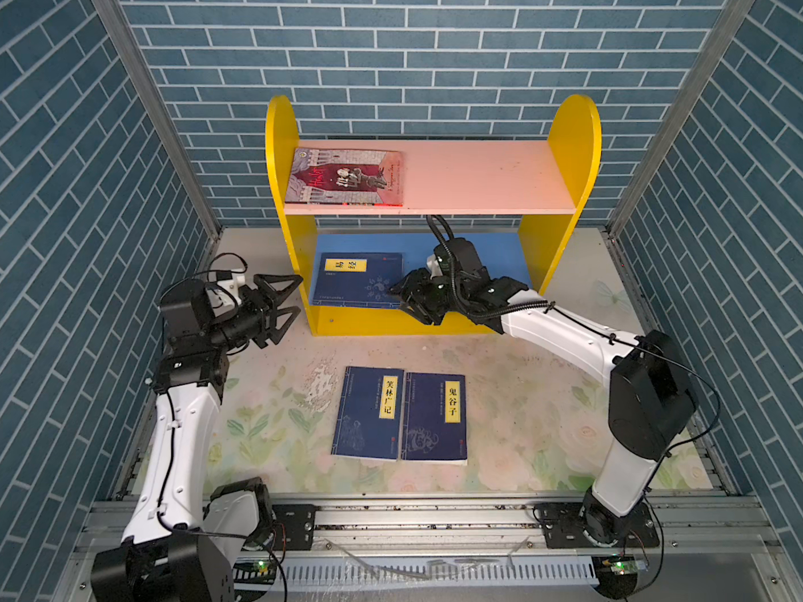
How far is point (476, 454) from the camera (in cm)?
84.0
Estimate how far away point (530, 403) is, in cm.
91.1
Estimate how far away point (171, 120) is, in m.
1.016
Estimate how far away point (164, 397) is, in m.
0.517
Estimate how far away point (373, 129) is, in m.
1.042
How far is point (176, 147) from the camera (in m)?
1.048
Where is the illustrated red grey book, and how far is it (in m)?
(348, 177), 0.741 m
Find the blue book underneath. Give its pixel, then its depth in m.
(434, 430), 0.856 m
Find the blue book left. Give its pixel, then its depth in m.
(369, 412), 0.872 m
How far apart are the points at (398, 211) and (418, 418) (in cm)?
45.1
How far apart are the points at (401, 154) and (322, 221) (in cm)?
54.9
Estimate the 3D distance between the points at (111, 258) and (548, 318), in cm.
82.9
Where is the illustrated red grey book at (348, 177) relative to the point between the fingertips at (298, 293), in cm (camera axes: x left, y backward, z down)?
-9.3, 1.8, -20.4
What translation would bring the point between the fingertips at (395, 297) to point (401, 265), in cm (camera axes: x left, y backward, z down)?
-1.2, -8.1, -6.7
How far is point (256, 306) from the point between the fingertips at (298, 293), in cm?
11.2
